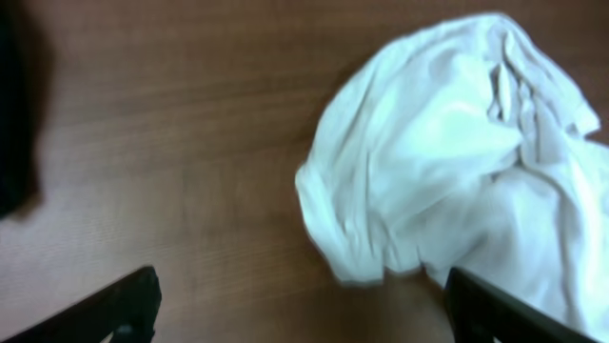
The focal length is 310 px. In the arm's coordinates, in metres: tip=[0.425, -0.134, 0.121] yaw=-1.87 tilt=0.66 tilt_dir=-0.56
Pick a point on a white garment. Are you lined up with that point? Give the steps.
White garment: at (453, 174)
Spot straight below the gripper: (266, 250)
Error right in the image ≈ 0.127 m
Error up in the image ≈ 0.055 m
Image right, in the arm's axes = (cos(yaw), sin(yaw)) = (cos(-1.87), sin(-1.87)) = (-0.295, -0.956)
Image up, in the arm's axes = (-sin(yaw), cos(yaw)) = (0.956, -0.295)
Move = error right × image right + error up × image up = 0.127 × (-0.295, -0.956) + 0.055 × (0.956, -0.295) = (0.015, -0.138) m
New position = tip + move = (0.425, -0.134) + (0.015, -0.138) = (0.440, -0.272) m
Distance to move = √(0.015² + (-0.138)²) = 0.139 m
Lined up (within 0.02 m)? 0.139 ≥ 0.02, so no
